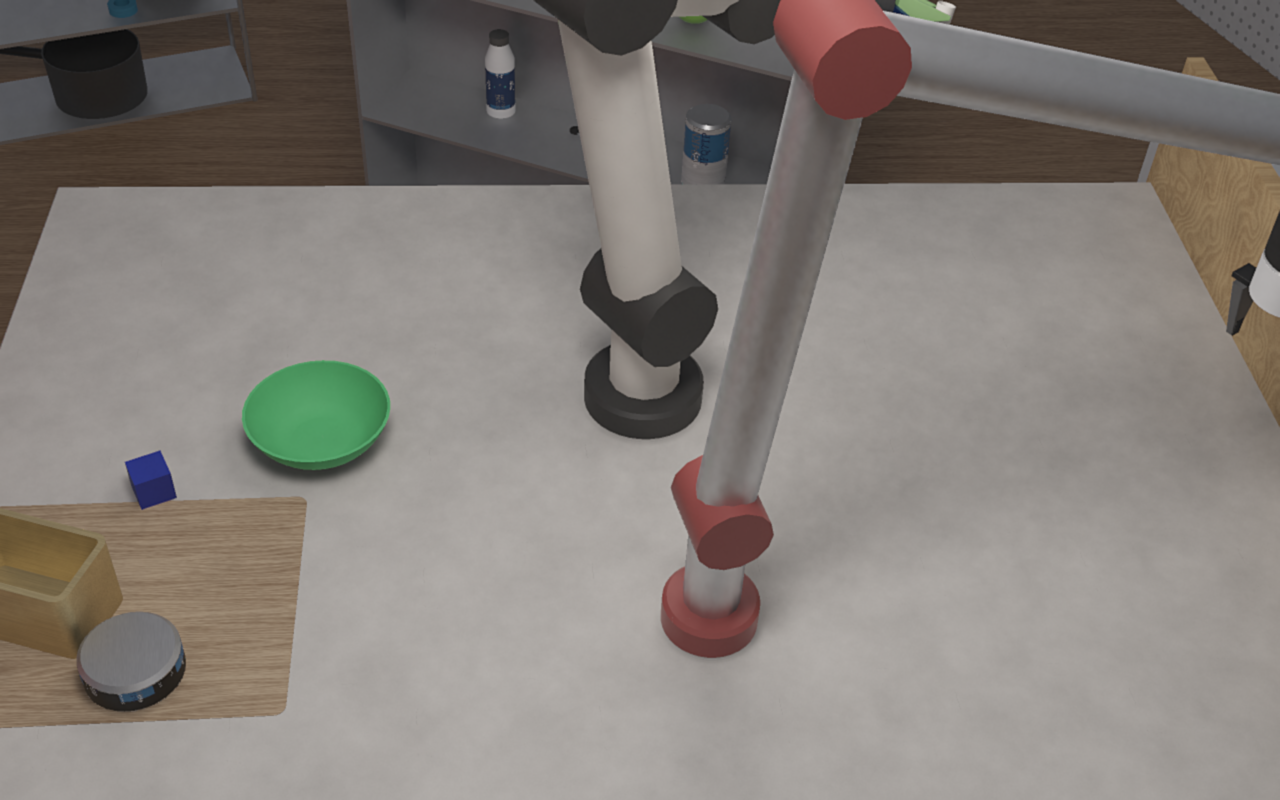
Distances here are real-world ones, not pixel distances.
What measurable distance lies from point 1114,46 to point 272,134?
198.8cm

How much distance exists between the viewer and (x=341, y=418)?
1.519 m

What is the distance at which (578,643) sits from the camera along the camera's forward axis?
1.334m

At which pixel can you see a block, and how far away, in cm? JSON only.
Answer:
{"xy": [151, 479], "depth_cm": 140.7}

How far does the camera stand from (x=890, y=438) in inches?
60.51

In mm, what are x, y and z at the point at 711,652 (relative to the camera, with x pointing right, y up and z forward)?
(63, -221, 1318)

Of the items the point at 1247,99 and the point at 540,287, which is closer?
the point at 1247,99

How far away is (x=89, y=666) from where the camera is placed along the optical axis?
125.2cm

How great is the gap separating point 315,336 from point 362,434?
0.169 meters

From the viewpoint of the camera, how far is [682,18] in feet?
6.823

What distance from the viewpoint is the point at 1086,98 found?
1.025 m

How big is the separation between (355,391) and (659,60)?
0.942m

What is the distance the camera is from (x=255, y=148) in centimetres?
316.8

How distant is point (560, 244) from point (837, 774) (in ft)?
2.446

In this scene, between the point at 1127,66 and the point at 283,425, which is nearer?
the point at 1127,66

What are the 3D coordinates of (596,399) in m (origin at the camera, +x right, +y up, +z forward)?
(-0.044, 0.001, 1.513)

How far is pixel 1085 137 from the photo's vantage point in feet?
10.918

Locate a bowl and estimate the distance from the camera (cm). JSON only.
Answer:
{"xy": [316, 414], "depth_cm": 152.2}

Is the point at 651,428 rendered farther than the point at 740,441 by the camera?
Yes
